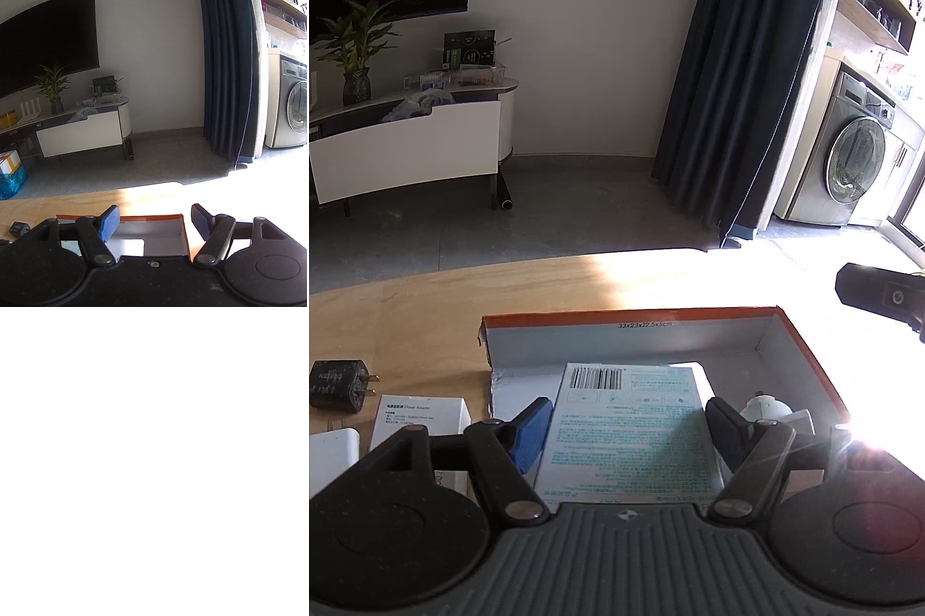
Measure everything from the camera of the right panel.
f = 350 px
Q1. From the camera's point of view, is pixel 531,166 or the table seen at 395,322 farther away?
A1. Pixel 531,166

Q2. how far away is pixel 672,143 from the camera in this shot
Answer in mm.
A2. 1355 mm

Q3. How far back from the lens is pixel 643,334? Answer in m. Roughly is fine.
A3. 0.25 m

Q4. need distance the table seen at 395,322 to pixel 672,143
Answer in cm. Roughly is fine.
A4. 137 cm

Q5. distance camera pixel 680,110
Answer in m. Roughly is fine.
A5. 1.26 m

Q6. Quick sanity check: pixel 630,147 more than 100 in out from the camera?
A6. No

